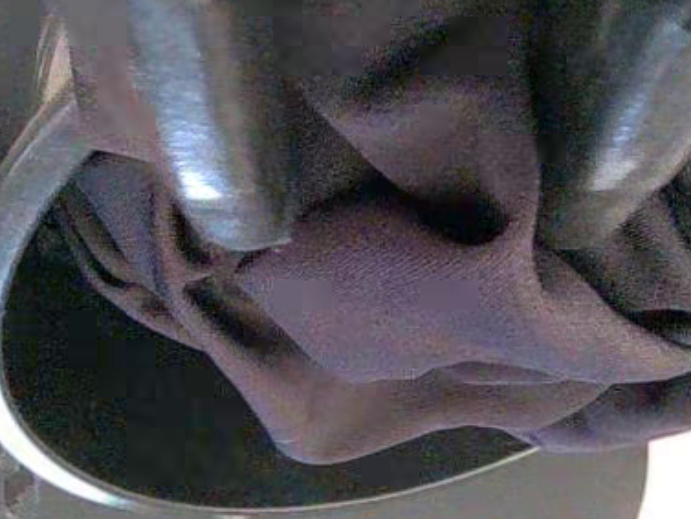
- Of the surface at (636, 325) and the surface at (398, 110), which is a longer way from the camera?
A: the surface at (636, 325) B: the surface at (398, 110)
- A
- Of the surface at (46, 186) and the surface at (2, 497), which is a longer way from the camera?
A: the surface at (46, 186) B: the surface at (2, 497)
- B
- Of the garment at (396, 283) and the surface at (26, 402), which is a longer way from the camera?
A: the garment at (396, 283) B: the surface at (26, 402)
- B
